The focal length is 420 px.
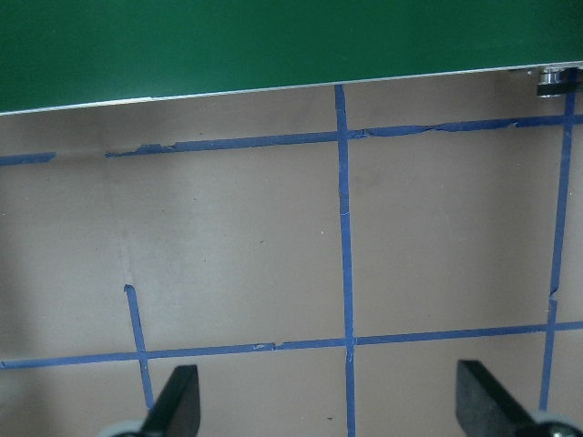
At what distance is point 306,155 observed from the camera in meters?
0.447

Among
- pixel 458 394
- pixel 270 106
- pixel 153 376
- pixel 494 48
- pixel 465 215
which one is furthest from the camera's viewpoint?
pixel 153 376

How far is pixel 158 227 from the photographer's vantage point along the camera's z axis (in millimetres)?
463

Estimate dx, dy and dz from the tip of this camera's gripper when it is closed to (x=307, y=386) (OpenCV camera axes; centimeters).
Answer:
(0.5, 14.5, 35.1)

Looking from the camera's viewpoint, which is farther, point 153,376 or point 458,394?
point 153,376

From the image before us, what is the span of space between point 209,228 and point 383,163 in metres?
0.202

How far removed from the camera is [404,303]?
1.598 feet

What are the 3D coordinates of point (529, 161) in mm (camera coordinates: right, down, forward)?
(252, -61, 451)

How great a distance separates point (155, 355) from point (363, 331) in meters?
0.246

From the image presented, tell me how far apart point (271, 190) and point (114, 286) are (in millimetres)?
210

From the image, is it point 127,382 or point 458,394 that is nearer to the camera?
point 458,394

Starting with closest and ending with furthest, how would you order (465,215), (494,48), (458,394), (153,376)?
1. (458,394)
2. (494,48)
3. (465,215)
4. (153,376)

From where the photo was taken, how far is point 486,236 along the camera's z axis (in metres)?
0.470

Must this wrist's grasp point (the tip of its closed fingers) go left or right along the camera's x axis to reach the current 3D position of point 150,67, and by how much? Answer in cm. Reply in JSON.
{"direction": "left", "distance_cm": 13.2}

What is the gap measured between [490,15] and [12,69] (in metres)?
0.405

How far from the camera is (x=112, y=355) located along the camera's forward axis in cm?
49.8

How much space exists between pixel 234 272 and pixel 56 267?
19.8cm

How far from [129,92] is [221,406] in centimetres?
37.4

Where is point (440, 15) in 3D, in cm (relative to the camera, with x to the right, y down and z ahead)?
(12.3, -17.0, 35.3)

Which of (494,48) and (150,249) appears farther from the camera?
(150,249)

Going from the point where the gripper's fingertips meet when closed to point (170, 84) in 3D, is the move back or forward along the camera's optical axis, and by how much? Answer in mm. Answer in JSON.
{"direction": "forward", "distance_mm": 200}

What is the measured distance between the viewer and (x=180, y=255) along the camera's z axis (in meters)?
0.471

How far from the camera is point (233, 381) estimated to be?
50.8 centimetres

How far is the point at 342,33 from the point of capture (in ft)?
1.165

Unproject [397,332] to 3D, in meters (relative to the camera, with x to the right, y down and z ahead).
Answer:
(0.122, 0.134, 0.496)

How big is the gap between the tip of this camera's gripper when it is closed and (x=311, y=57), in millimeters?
277

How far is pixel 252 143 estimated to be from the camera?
444mm
